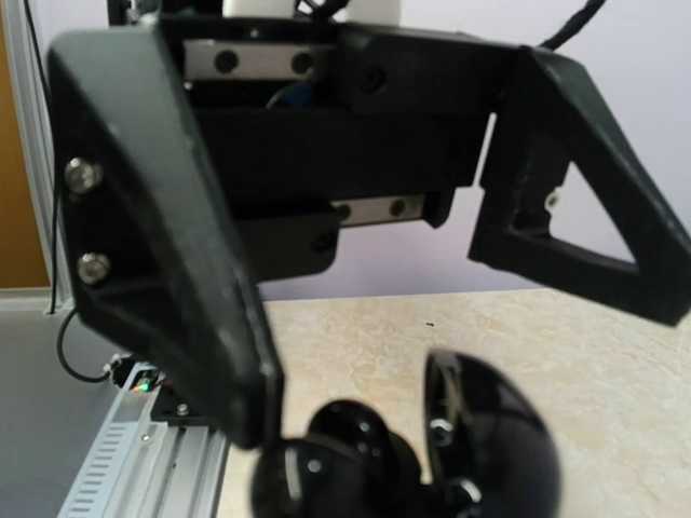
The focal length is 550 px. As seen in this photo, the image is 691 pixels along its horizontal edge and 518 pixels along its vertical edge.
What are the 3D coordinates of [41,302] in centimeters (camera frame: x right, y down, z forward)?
(-44.5, 6.4, 76.0)

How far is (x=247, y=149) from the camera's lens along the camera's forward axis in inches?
5.12

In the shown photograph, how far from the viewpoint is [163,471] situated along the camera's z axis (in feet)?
1.493

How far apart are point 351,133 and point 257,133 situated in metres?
0.025

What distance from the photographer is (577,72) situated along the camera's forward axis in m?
0.137

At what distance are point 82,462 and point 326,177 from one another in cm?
44.6

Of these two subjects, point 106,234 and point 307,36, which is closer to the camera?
point 106,234

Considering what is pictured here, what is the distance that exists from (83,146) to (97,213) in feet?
0.055

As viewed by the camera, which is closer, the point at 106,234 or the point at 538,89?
the point at 106,234

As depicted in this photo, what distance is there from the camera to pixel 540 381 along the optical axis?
566 mm

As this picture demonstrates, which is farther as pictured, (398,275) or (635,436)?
(398,275)

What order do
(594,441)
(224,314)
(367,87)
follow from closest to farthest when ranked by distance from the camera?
(224,314)
(367,87)
(594,441)

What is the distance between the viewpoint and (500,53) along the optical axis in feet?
0.458

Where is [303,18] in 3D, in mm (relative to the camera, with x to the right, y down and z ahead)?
(-9, -62, 134)

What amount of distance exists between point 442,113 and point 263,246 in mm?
58

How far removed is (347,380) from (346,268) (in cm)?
24.8

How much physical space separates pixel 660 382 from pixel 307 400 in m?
0.385

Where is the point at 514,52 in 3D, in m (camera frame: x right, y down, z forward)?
(0.048, -0.057, 0.141)

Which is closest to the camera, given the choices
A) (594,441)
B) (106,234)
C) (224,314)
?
(224,314)

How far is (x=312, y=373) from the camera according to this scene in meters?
0.597

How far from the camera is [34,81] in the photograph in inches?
25.96

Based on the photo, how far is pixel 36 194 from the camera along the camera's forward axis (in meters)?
0.713

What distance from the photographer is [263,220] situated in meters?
0.135
